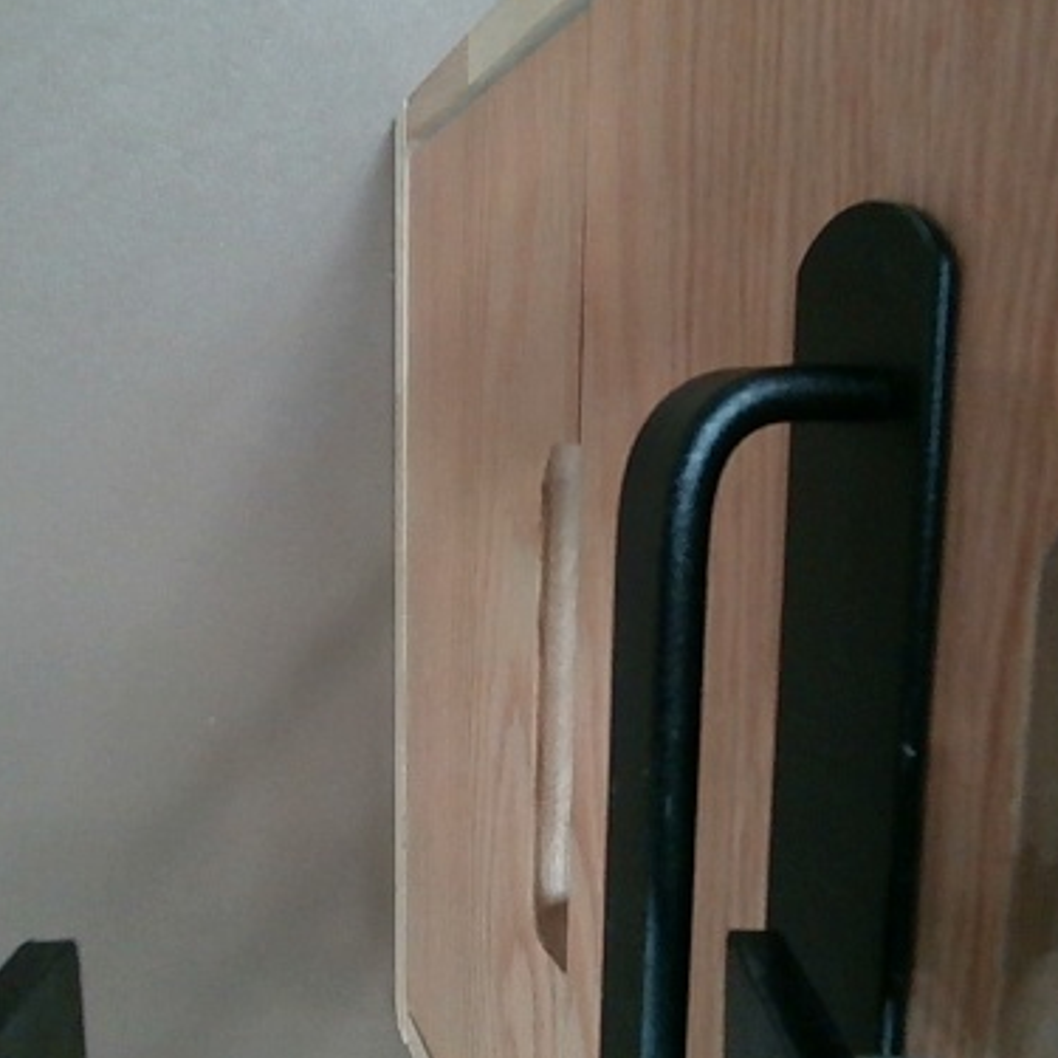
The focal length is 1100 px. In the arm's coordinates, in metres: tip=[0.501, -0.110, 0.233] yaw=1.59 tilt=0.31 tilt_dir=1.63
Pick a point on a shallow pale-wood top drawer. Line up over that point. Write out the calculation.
Shallow pale-wood top drawer: at (1036, 280)
Where the gripper would land: (241, 613)
Gap right in the image: about 0.058 m
Gap up in the image: about 0.086 m
Image right, in the arm's axes = (cos(yaw), sin(yaw)) = (cos(1.59), sin(1.59)) = (-0.019, 1.000)
Image up, in the arm's axes = (-sin(yaw), cos(yaw)) = (-1.000, -0.019)
Move = gap right * image right + gap up * image up = 0.058 * (-0.019, 1.000) + 0.086 * (-1.000, -0.019) = (-0.087, 0.056) m
Goal = tip + move = (0.501, -0.110) + (-0.087, 0.056) = (0.414, -0.054) m
Length of the move = sqrt((-0.087)^2 + 0.056^2) = 0.103 m
Lined up before the move (within 0.02 m)? 0.103 >= 0.02, so no
